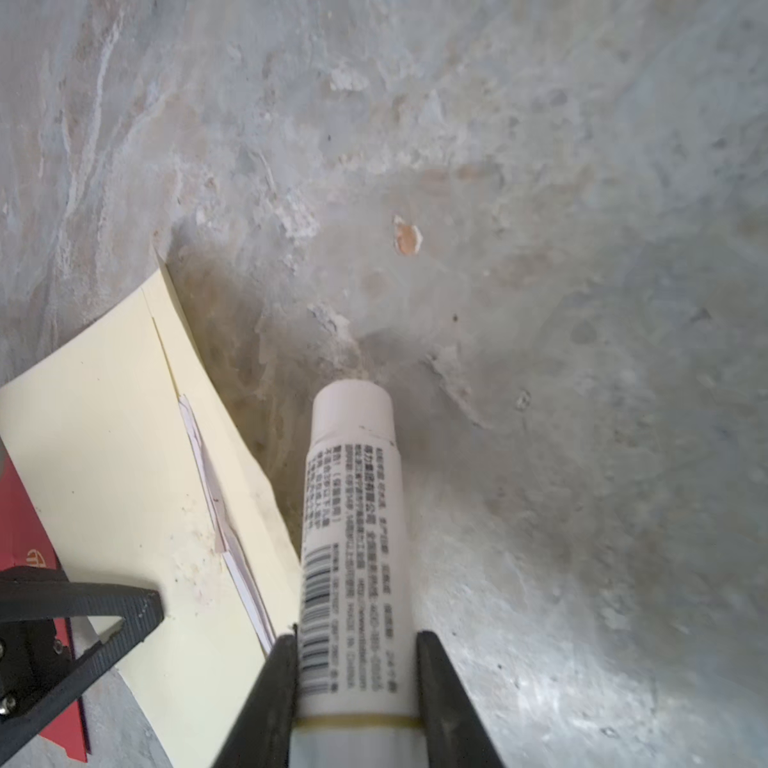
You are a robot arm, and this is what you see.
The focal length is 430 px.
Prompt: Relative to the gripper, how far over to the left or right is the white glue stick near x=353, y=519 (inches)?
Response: 0.1 right

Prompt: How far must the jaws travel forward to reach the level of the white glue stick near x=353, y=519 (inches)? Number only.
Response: 0.5

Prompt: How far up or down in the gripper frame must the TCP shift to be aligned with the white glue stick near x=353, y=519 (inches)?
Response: 1.0 up

